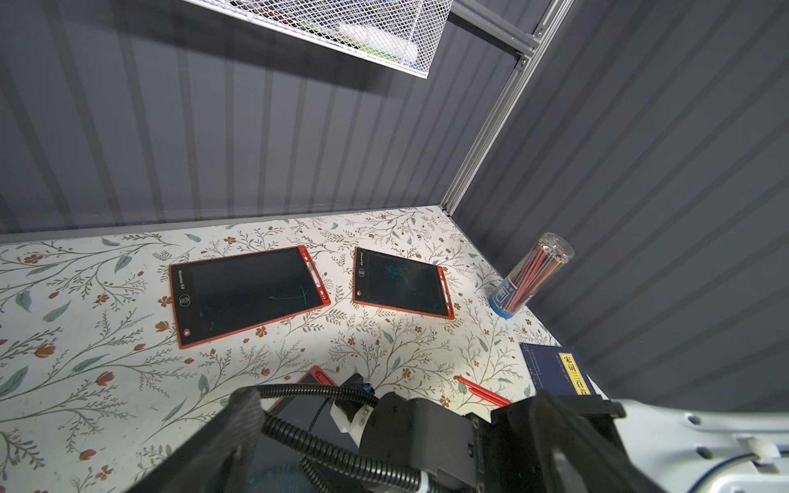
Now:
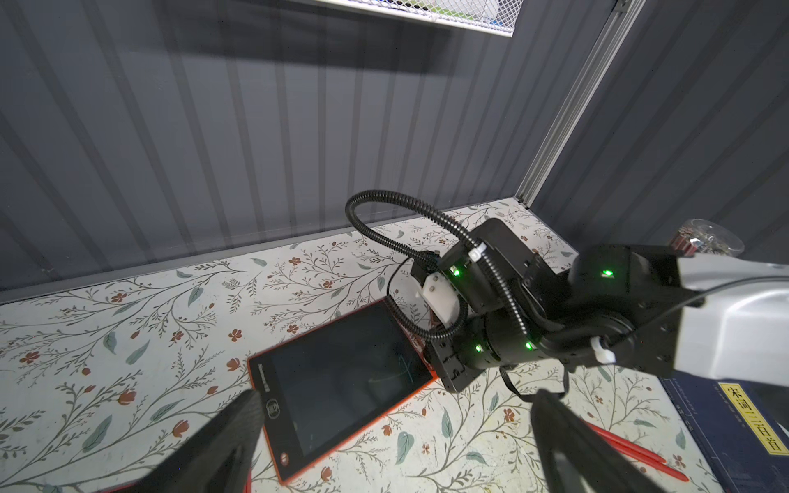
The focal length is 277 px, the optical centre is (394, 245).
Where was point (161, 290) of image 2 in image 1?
[83, 255]
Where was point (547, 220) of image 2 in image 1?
[463, 227]
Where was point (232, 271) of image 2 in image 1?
[164, 244]
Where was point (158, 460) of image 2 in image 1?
[81, 404]
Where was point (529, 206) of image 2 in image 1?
[451, 214]
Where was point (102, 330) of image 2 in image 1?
[14, 288]
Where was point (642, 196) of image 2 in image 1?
[528, 214]
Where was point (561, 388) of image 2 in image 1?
[449, 354]
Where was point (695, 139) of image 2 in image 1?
[560, 175]
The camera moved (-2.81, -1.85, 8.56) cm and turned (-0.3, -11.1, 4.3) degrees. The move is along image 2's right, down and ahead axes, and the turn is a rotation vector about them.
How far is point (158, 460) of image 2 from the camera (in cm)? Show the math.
Match in image 1: (81, 404)
Lens distortion: small, but non-square pixels can throw off triangulation
Depth by eye ≈ 28.0 cm
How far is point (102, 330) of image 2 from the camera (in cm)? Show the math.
Match in image 1: (14, 288)
Lens distortion: small
Without the rotation = (14, 288) rotated by (0.3, 11.1, -4.3) degrees = (141, 299)
Parallax in x = 141 − 102 = 39 px
Pixels from centre = 141 − 394 = -253 px
Depth = (focal length × move right − pixels from centre × move ahead) ÷ parallax = (277 × (-2.81) − (-253) × 8.56) ÷ 39 = (-778.37 − (-2165.68)) ÷ 39 = 1387.31 ÷ 39 = 35.6 cm
